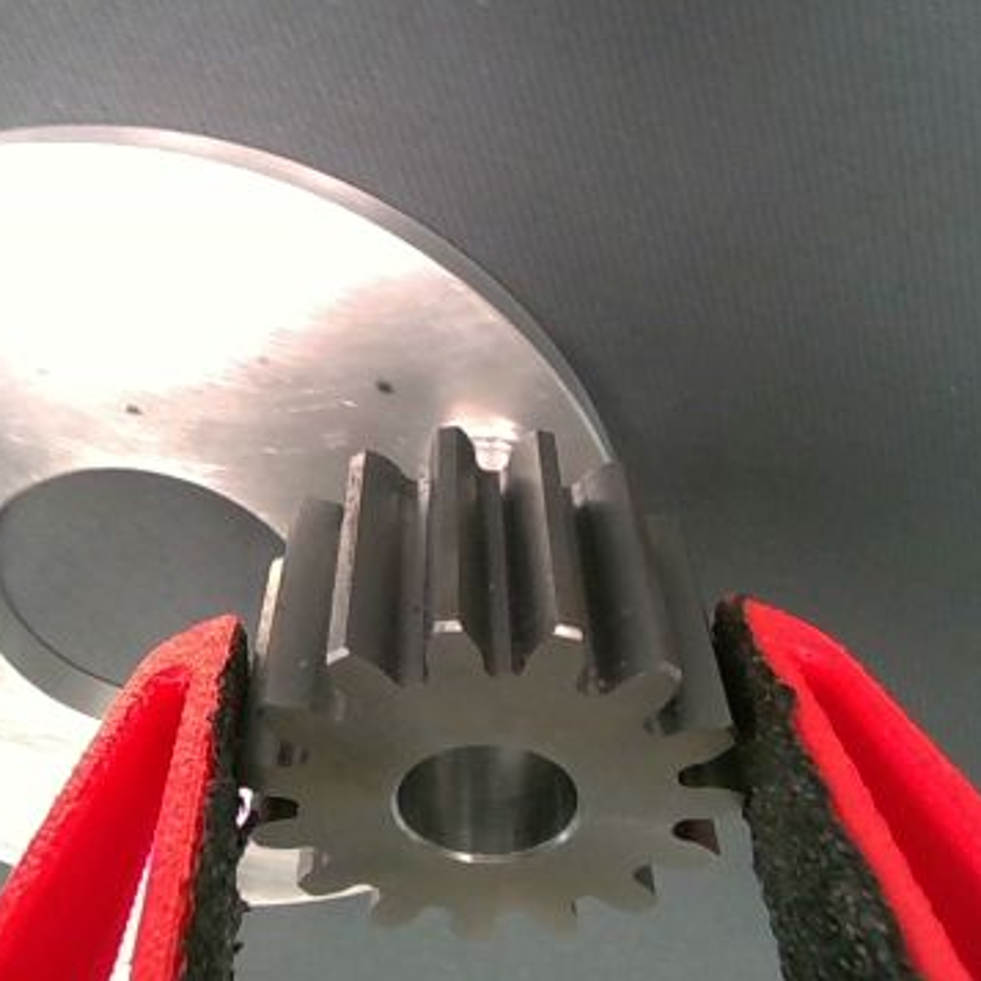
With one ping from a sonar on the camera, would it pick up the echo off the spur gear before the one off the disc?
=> Yes.
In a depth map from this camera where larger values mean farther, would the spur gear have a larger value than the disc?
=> No.
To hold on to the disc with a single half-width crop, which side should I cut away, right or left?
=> Right.
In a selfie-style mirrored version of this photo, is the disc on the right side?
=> Yes.
